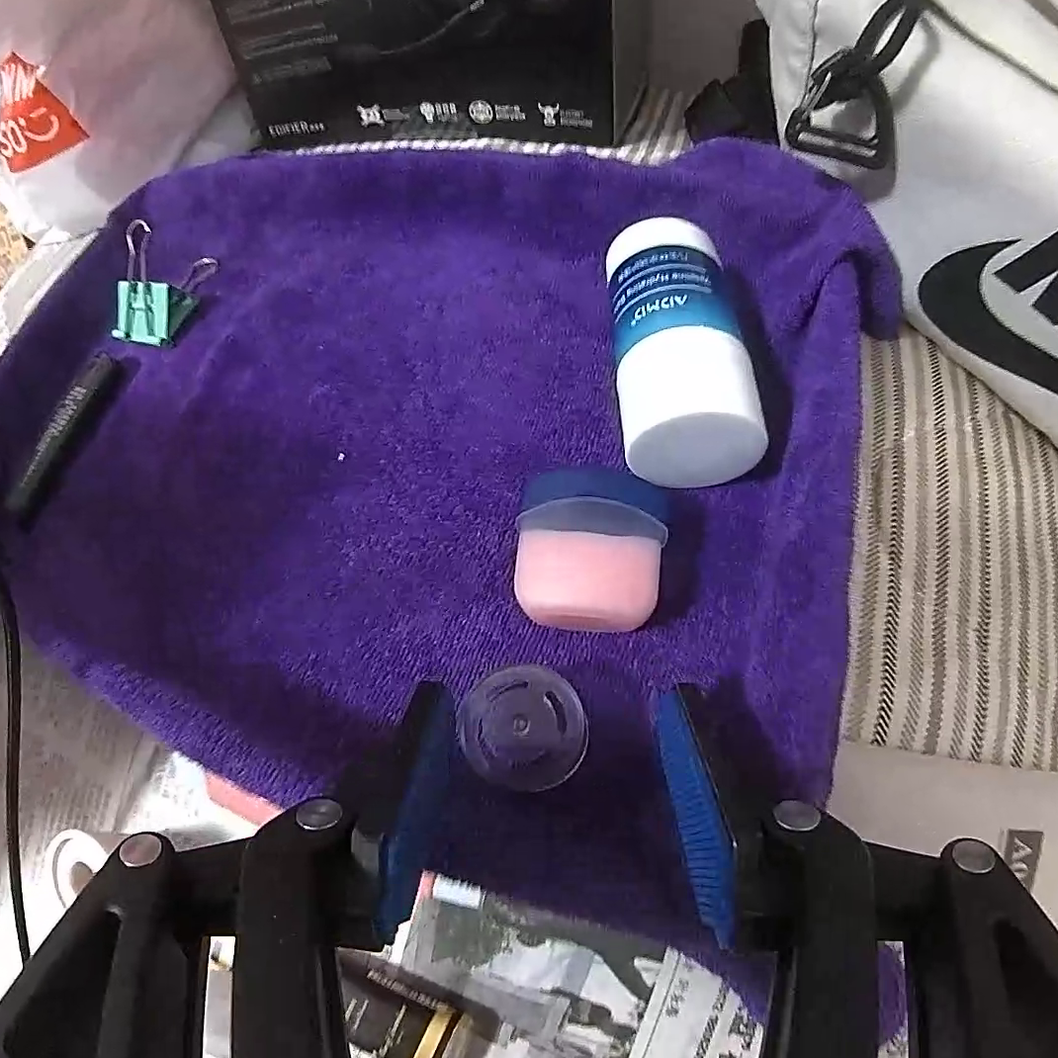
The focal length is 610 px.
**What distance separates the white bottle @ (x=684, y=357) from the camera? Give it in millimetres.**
137

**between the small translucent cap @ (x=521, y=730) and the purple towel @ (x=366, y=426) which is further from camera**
purple towel

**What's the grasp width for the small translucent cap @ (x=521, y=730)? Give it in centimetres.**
2.7

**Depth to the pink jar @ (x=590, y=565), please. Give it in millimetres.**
135

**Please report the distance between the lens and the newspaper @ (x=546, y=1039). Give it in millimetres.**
110

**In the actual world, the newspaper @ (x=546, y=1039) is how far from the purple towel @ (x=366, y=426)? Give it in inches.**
7.0

